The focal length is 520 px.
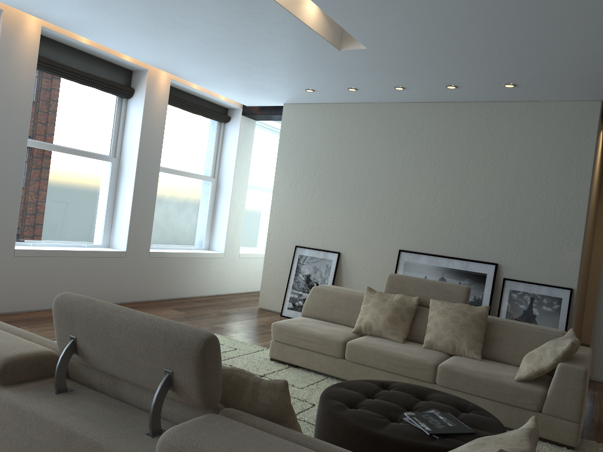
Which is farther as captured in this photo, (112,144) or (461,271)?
(112,144)

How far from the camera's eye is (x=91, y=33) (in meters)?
5.43

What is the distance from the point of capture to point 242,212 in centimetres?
862

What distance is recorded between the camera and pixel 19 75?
525 cm

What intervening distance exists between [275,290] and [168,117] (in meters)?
2.92

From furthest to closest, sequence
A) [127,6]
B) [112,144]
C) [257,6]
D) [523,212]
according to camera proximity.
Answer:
[112,144]
[523,212]
[127,6]
[257,6]

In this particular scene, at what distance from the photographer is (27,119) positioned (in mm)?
5371

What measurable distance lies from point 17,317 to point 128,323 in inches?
167

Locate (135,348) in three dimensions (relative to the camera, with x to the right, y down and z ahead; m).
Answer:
(-0.57, 0.42, 1.79)

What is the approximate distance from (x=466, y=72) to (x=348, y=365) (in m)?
3.05

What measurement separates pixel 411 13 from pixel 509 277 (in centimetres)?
327

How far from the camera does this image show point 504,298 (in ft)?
19.1

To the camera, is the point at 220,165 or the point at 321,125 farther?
the point at 220,165

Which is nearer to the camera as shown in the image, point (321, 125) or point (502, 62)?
point (502, 62)

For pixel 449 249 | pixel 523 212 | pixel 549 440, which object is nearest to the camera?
pixel 549 440

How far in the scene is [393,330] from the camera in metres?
4.59

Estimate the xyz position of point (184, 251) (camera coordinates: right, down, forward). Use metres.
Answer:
(-1.74, 0.37, 7.78)

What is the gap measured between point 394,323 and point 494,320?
86 centimetres

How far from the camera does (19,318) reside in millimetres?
5285

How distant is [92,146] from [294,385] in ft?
13.5

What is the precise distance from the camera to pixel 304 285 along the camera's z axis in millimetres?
7102

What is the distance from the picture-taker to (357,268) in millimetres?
6826

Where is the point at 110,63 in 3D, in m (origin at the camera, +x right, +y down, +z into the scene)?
(-2.37, -2.01, 6.48)
